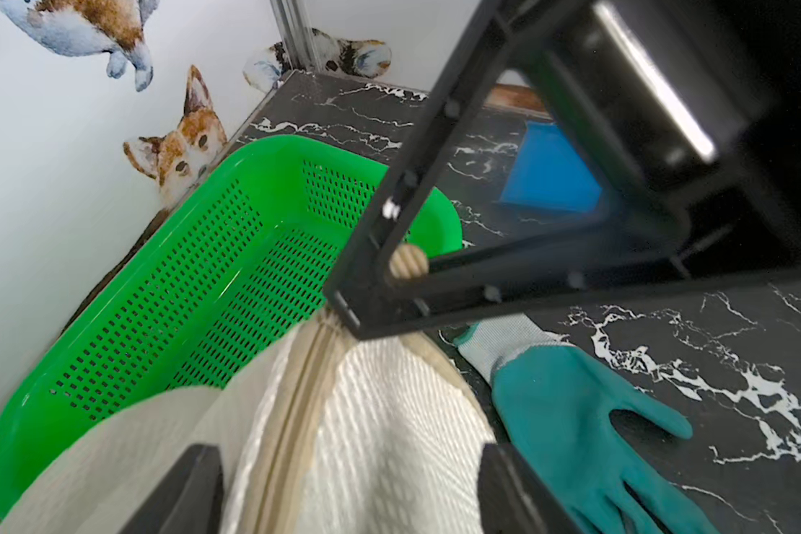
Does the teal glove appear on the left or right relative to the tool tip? Right
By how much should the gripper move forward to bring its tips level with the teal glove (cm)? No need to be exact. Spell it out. Twenty-three centimetres
